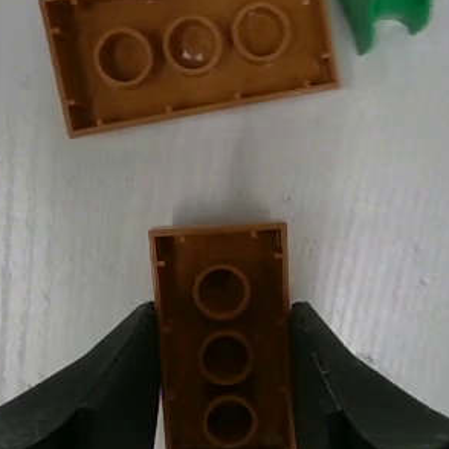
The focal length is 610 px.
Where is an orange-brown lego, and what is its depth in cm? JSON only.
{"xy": [206, 38], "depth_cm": 14.0}
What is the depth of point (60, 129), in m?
0.149
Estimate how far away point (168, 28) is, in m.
0.135
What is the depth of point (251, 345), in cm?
14.2
